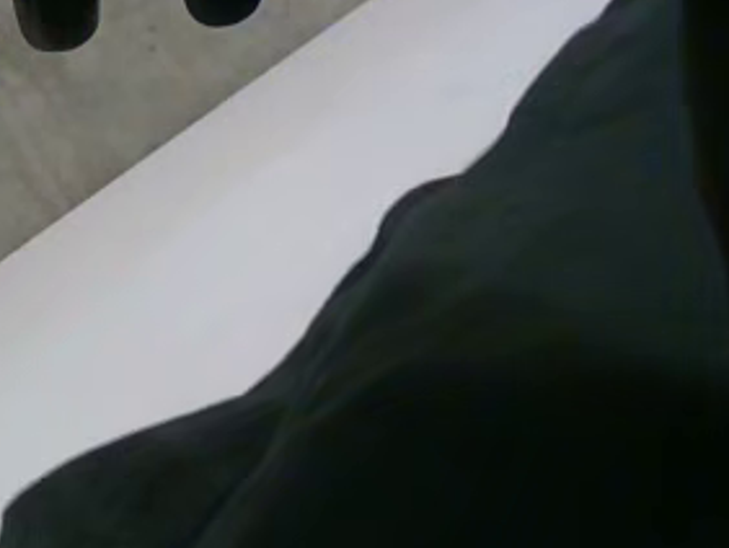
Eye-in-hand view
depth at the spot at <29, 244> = 63.9 cm.
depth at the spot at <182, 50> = 69.9 cm.
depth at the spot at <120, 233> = 55.5 cm.
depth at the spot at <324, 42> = 72.4 cm.
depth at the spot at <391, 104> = 52.0 cm.
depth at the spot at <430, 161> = 42.9 cm.
